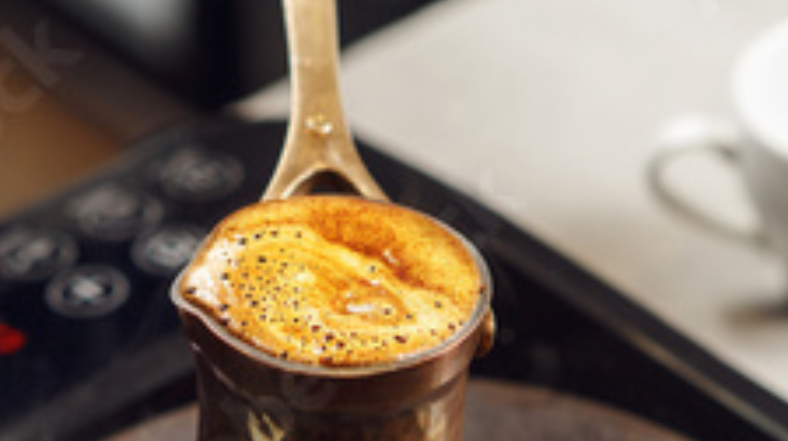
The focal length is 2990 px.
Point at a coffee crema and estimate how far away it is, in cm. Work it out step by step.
Pixel: (334, 281)
Endpoints: (183, 274), (485, 288)
Span in pixels = sqrt((485 - 183)^2 + (288 - 274)^2) = 302 px
True span: about 5.9 cm
Distance from the camera = focal length * true span / span in pixels = 2990 * 5.9 / 302 = 58.4 cm
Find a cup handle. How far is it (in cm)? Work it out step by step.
Pixel: (698, 145)
Endpoints: (674, 120), (744, 243)
Span in pixels = sqrt((744 - 674)^2 + (243 - 120)^2) = 142 px
True span: about 3.8 cm
Distance from the camera = focal length * true span / span in pixels = 2990 * 3.8 / 142 = 80.0 cm
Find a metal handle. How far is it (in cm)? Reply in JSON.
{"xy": [316, 99], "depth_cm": 64.9}
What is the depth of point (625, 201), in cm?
84.4
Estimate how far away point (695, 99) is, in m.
0.882
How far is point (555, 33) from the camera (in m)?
0.913
